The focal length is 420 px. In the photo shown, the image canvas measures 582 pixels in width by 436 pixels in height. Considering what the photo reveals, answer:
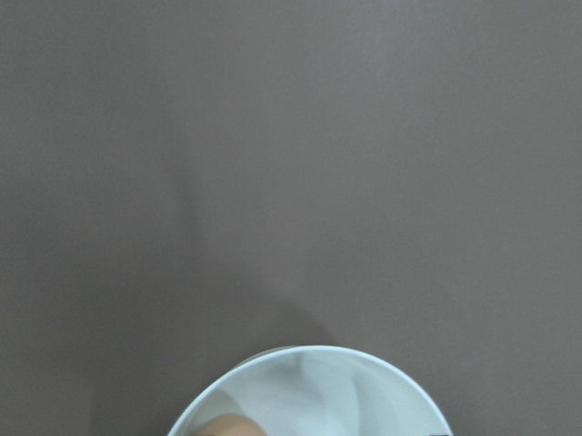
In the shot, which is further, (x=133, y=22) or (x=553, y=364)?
(x=553, y=364)

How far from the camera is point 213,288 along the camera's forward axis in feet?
0.648

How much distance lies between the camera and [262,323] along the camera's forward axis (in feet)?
0.657

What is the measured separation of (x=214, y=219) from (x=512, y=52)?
18.5 centimetres

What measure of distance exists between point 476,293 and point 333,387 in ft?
0.292

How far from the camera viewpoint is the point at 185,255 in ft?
0.644

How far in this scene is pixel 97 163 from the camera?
0.630 ft

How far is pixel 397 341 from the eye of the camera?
0.211m

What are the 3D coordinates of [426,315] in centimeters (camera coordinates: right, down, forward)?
(6.9, 4.8, 21.4)

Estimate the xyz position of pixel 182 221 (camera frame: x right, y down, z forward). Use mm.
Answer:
(-51, 0, 197)

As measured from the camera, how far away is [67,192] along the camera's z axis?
0.189m

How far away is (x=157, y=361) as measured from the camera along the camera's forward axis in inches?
7.54

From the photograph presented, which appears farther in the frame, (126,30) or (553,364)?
(553,364)

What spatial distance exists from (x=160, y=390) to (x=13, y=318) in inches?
2.80

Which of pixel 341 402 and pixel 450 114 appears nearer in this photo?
pixel 341 402

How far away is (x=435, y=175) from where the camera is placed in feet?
0.720

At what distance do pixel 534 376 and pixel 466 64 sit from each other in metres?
0.170

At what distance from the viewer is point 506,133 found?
0.228 meters

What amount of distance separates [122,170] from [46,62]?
0.194 ft

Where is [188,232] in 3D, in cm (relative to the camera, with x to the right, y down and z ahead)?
(-4.8, 0.6, 19.7)

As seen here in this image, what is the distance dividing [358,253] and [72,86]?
0.509ft
